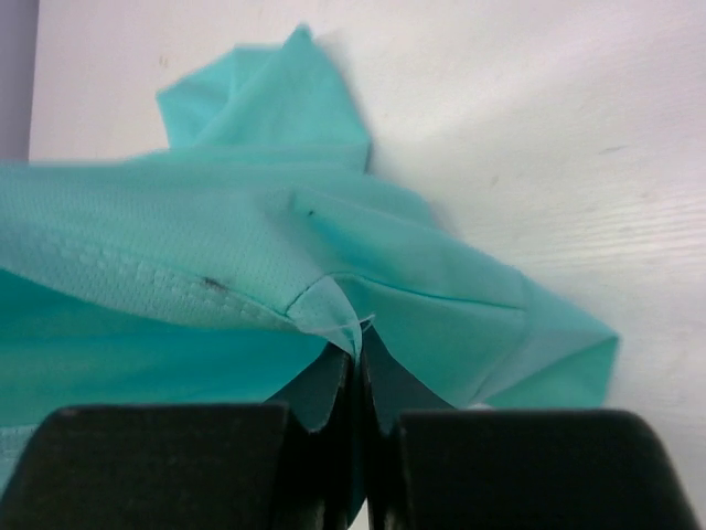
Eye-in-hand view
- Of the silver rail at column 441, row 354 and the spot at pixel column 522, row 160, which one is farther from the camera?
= No silver rail visible
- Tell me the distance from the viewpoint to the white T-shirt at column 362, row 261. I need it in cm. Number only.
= No white T-shirt in view
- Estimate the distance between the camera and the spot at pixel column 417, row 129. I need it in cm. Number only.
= 29.5
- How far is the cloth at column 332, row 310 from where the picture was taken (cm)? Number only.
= 12.6
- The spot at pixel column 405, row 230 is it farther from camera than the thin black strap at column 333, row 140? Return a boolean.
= Not visible
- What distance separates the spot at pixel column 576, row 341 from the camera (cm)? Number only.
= 22.7
